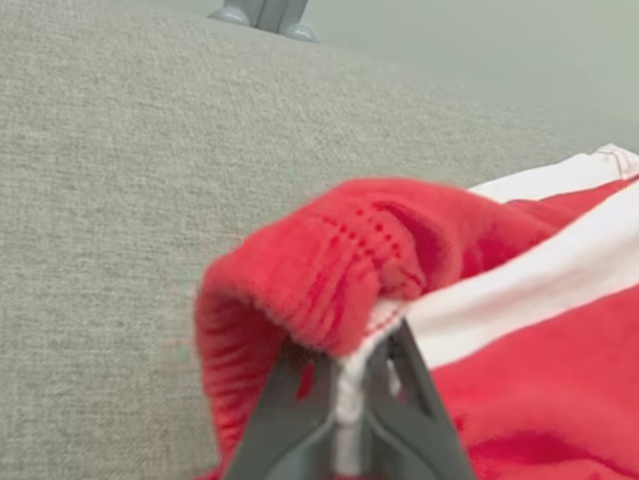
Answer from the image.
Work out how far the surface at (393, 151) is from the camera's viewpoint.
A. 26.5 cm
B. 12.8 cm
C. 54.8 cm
A. 26.5 cm
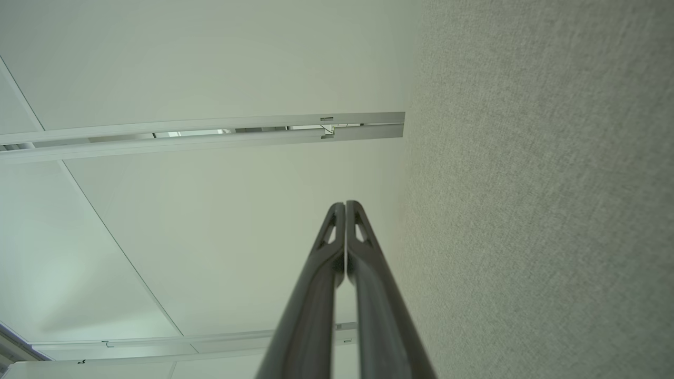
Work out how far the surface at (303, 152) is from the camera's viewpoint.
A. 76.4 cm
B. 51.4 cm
A. 76.4 cm
